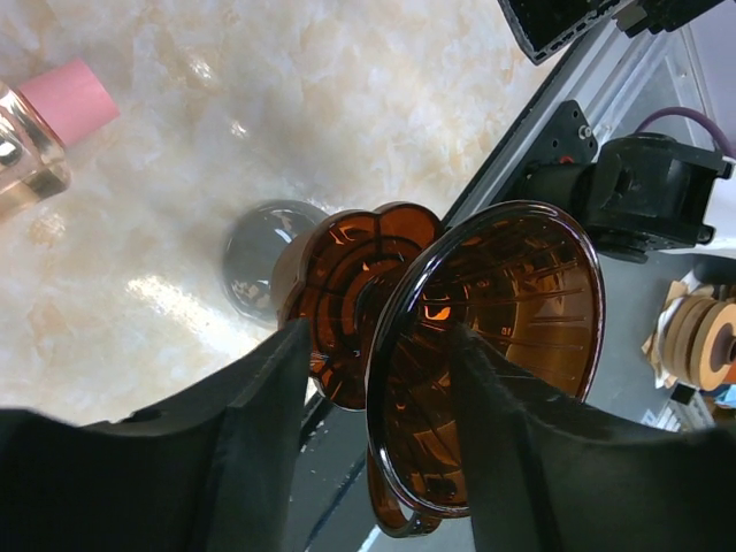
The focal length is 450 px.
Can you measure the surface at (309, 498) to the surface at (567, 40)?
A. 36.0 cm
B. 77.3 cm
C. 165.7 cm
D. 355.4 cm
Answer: A.
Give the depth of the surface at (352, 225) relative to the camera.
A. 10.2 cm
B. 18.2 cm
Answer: B.
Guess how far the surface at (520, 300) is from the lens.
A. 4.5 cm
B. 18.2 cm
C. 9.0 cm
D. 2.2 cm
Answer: B.
